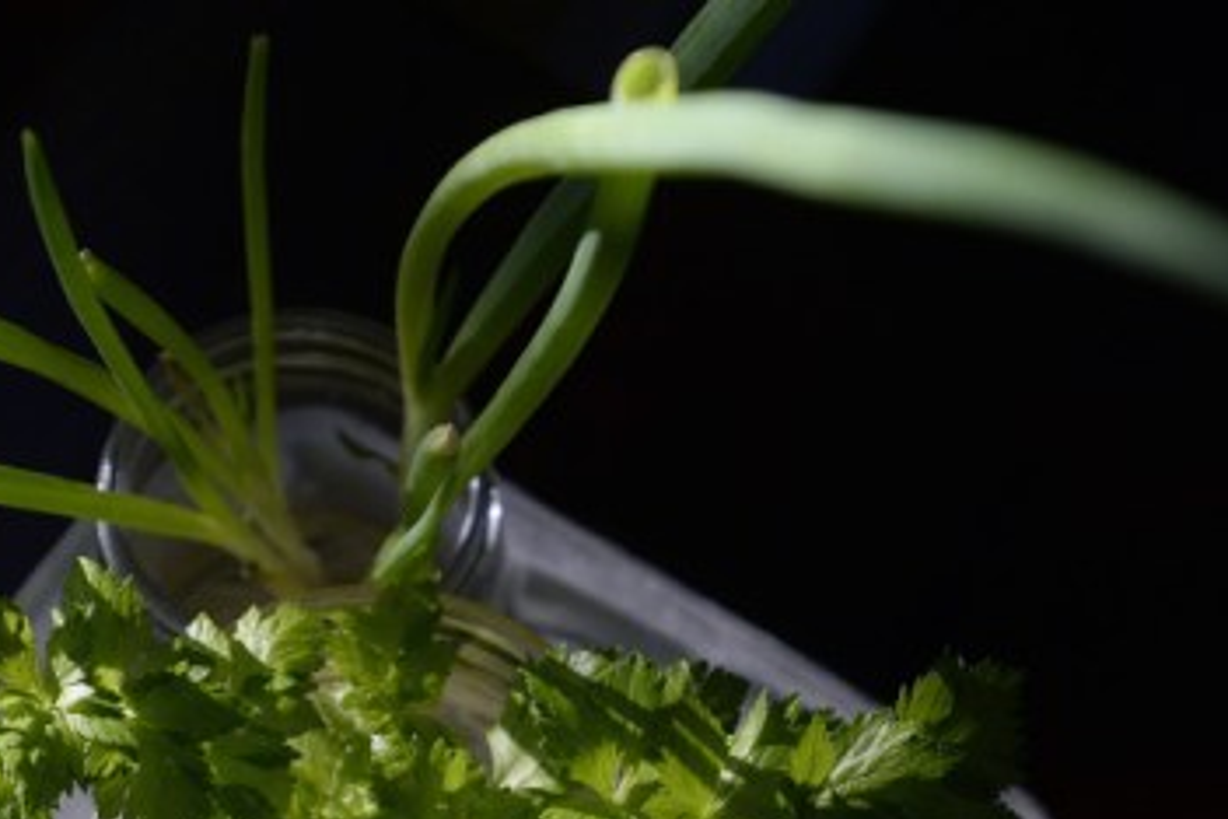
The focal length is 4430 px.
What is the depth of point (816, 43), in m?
1.070
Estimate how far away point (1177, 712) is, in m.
0.930
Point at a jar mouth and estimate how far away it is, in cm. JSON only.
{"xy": [316, 474], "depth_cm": 89.5}
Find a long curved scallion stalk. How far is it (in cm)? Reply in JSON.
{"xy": [879, 183], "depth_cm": 59.0}
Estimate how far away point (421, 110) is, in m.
0.955
